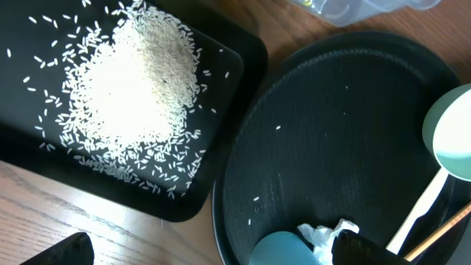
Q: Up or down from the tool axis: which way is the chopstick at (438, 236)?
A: down
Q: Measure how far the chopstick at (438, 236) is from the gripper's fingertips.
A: roughly 40.4cm
